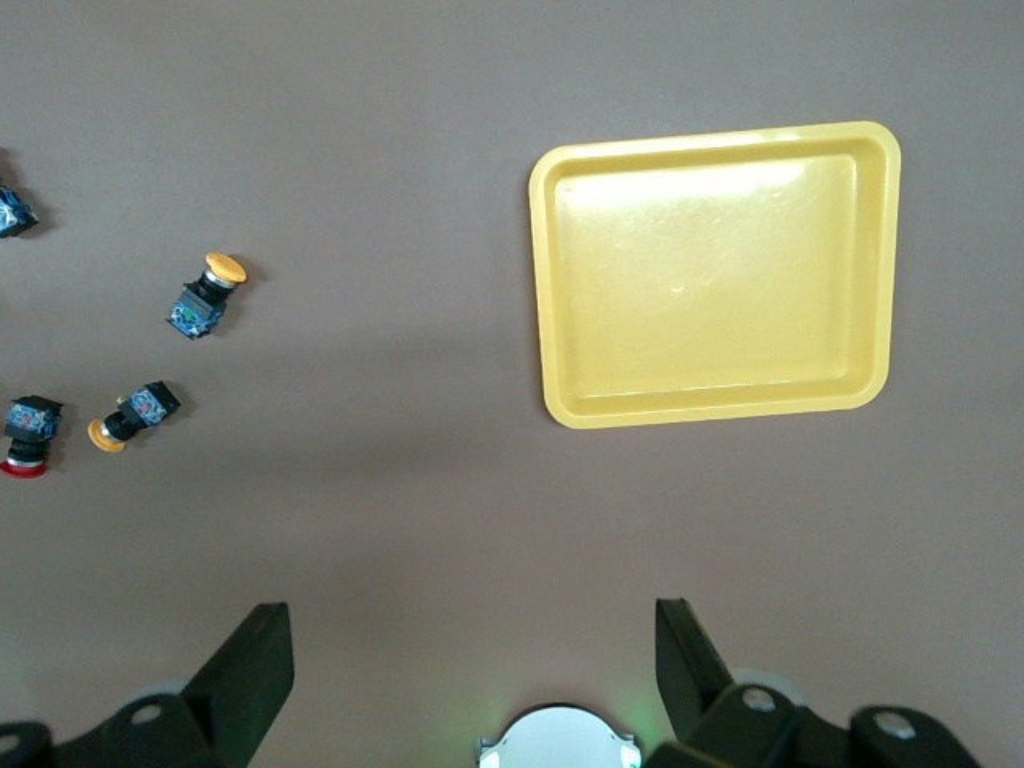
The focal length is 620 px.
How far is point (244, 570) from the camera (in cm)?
67.6
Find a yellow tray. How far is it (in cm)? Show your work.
Position in the image: (712, 268)
Edges: (538, 289), (893, 262)
Apparent size = sqrt((893 - 538)^2 + (289 - 262)^2) = 356 px
Physical size ≈ 33.2 cm
Depth = focal length * physical size / apparent size = 620 * 33.2 / 356 = 57.8 cm
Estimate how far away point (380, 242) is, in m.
0.595
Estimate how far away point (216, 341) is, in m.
0.618
